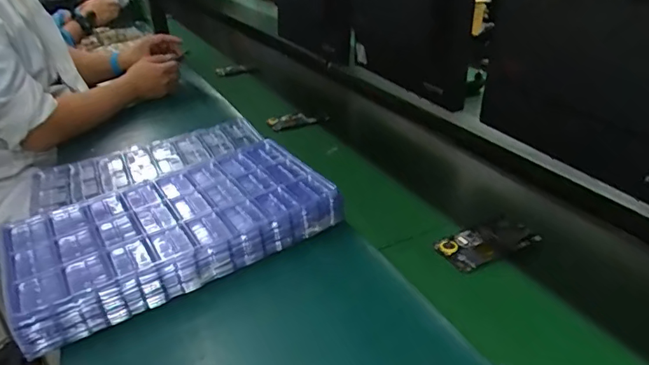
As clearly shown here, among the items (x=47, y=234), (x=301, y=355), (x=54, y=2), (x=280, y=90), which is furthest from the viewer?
(x=54, y=2)

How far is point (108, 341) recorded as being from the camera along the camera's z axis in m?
0.508

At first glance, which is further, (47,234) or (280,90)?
(280,90)

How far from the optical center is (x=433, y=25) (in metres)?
0.897

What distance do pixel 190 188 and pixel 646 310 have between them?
0.612 m

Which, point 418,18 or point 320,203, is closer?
point 320,203

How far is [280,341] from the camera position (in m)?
0.496

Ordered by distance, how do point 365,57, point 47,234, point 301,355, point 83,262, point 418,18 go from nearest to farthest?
point 301,355
point 83,262
point 47,234
point 418,18
point 365,57

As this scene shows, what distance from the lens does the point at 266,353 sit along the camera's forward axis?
19.11 inches

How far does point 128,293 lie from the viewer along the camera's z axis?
524mm

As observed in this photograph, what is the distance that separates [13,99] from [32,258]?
1.156ft

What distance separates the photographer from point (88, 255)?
21.95 inches

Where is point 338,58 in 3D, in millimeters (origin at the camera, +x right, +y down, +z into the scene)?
(36, -327, 1297)

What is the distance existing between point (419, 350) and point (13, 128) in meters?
0.779

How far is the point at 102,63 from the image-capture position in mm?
1218

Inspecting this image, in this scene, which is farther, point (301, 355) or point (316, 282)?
point (316, 282)

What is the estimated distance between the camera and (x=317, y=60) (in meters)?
1.283

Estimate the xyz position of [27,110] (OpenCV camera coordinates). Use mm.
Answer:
(-508, -123, 839)

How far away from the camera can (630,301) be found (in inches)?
24.51

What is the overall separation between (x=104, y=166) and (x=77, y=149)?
0.482 feet

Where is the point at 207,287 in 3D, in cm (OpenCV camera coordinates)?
(-13.7, 12.3, 57.5)

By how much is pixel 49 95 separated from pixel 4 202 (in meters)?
0.207

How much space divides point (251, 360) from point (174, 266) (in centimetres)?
13.8
